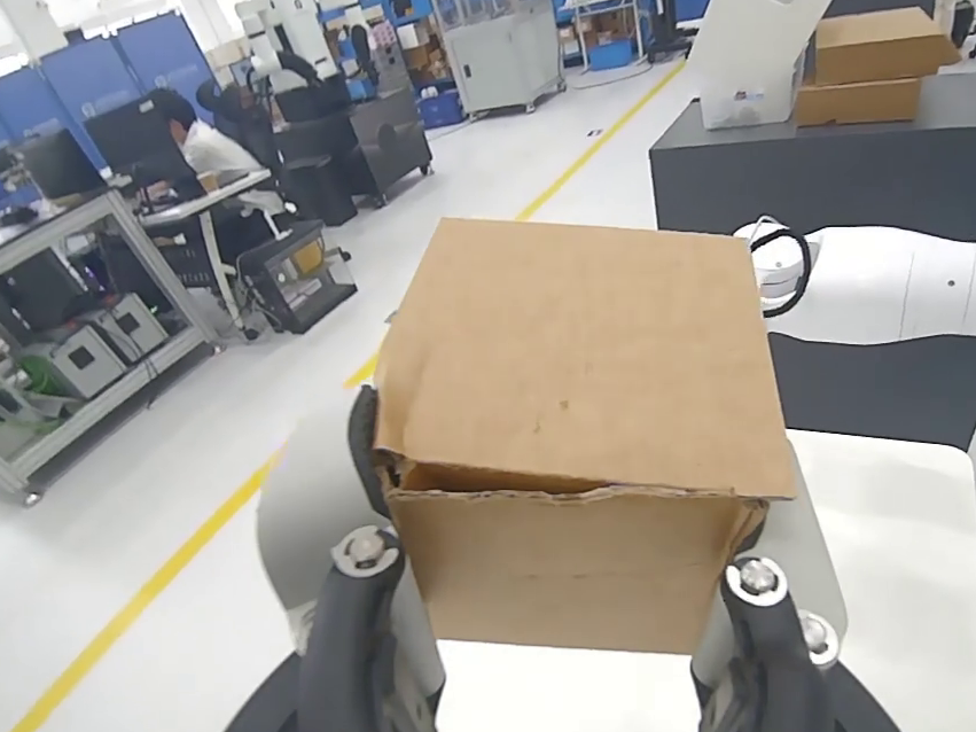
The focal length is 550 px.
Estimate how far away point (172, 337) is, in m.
2.905
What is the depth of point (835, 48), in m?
0.957
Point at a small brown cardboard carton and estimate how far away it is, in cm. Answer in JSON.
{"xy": [578, 445], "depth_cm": 10.0}
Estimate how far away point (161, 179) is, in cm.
261.0
